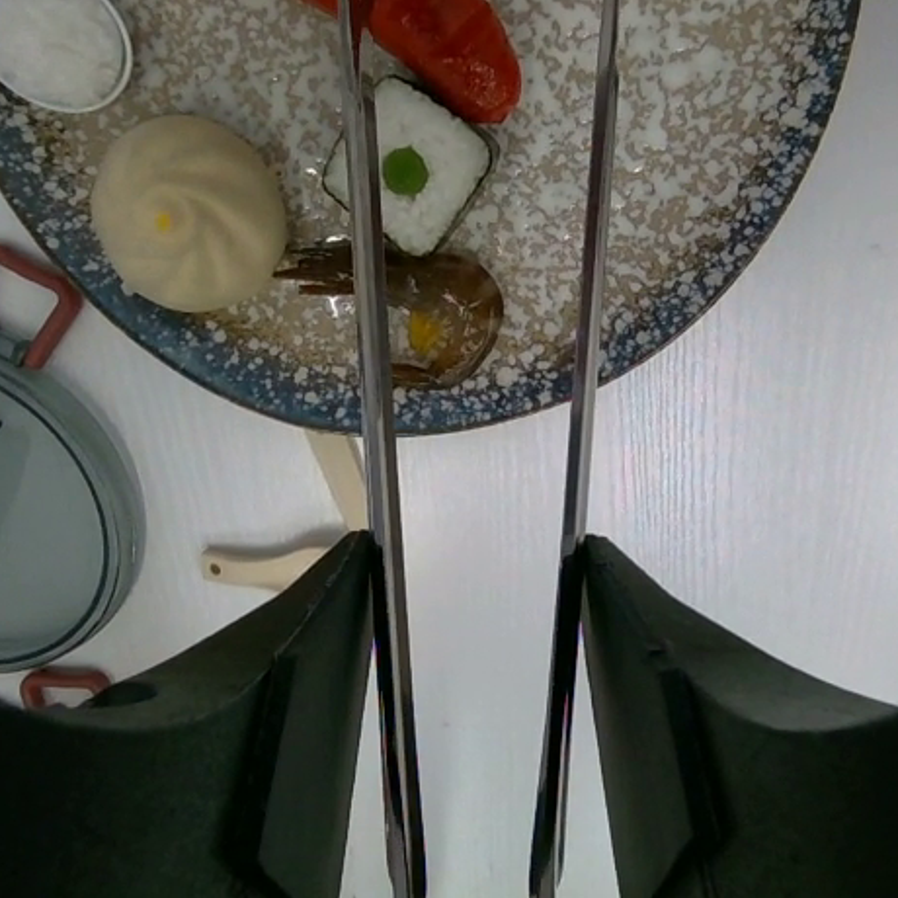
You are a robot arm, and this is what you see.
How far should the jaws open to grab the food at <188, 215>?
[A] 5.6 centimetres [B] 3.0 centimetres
[A]
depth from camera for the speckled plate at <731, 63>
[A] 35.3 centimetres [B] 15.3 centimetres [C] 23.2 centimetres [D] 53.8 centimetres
[C]
